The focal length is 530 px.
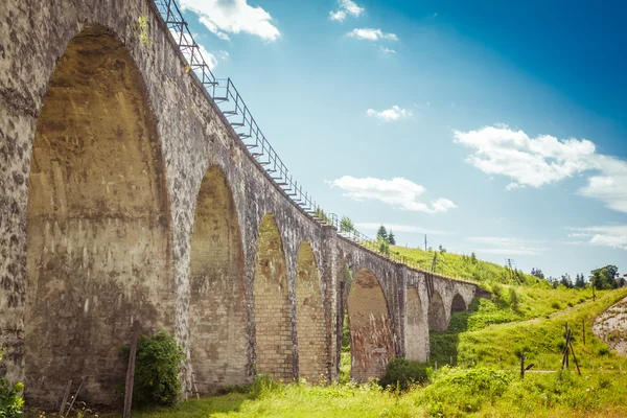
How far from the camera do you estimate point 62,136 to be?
27.5ft

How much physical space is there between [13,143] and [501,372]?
15.1 meters

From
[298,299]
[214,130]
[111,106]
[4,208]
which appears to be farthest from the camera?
[298,299]

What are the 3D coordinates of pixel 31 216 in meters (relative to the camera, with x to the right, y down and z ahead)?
(-4.77, 0.13, 8.97)

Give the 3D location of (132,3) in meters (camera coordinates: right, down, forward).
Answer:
(-2.68, -3.04, 7.84)

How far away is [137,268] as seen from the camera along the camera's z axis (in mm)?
8977

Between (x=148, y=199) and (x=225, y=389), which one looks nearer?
(x=148, y=199)

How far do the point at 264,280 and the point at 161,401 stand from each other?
9.60 meters

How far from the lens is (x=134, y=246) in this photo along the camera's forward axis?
8992mm

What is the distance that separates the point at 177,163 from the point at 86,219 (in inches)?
72.3

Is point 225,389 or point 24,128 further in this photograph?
point 225,389

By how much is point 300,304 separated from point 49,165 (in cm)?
1522

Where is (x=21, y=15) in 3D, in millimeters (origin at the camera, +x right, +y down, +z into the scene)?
(-2713, -1801, 4922)

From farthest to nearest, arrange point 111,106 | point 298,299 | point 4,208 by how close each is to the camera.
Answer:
point 298,299 → point 111,106 → point 4,208

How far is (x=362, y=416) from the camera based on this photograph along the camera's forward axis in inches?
423

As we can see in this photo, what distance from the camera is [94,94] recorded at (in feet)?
26.2

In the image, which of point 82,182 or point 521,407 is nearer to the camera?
point 82,182

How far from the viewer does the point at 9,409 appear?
4.18m

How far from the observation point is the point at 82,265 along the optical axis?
8.88m

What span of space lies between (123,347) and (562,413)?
11149mm

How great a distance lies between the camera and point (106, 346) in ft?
28.5

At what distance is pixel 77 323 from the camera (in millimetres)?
8773

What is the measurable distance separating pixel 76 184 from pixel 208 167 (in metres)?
3.32
